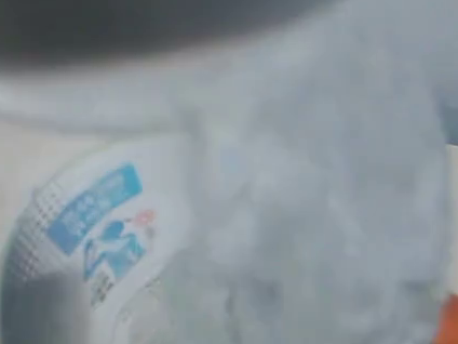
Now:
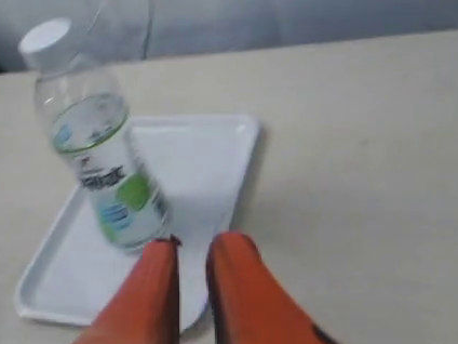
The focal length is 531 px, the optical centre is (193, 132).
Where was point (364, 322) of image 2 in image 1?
out of view
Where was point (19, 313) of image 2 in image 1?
out of view
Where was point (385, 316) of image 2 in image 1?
out of view
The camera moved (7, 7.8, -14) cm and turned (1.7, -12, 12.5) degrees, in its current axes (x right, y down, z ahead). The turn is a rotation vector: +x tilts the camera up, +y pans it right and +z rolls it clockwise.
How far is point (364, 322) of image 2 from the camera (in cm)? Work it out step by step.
Match in image 1: out of view, so can't triangulate
Depth ≈ 42.4 cm
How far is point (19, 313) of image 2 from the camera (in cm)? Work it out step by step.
Match in image 1: out of view, so can't triangulate
Depth ≈ 50.3 cm
